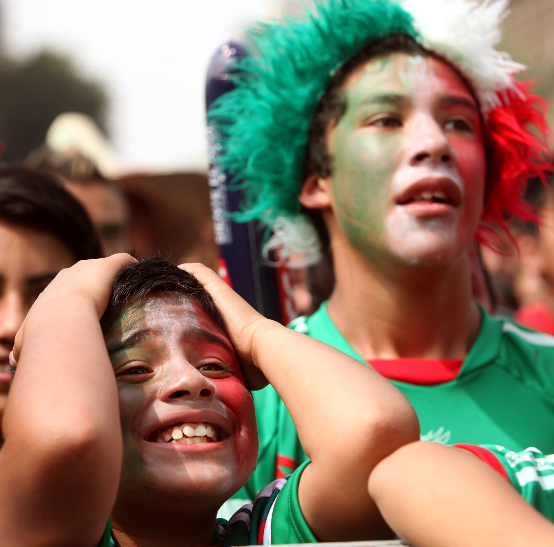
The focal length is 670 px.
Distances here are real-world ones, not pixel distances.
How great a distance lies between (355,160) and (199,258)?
1802mm

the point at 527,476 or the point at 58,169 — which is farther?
the point at 58,169

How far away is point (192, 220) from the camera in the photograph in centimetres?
395

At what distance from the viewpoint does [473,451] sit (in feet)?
3.77

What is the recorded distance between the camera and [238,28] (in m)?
2.40

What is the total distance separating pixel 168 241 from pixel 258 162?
6.27ft

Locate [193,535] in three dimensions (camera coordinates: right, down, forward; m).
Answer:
(-0.15, 0.47, 1.20)

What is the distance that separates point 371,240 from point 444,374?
0.42 meters

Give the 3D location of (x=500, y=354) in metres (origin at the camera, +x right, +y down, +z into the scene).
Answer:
(0.65, 0.23, 1.95)

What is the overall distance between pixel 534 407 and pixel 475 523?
1.02 meters

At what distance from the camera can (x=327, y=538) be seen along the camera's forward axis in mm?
1114

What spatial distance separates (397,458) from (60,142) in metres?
3.43

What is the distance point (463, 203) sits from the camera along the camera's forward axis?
186 cm

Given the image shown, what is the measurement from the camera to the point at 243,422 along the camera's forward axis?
1215mm

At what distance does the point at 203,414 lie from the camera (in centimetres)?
114

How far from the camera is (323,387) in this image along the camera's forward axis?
3.66 ft

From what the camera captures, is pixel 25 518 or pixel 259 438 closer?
pixel 25 518

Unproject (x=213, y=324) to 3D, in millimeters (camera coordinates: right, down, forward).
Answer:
(-123, 99, 1309)

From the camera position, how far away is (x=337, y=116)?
2027 millimetres

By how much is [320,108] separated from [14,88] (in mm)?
14808

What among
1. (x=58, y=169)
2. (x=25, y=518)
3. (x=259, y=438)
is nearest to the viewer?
(x=25, y=518)

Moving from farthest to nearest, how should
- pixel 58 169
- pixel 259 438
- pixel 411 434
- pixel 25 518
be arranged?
pixel 58 169
pixel 259 438
pixel 411 434
pixel 25 518
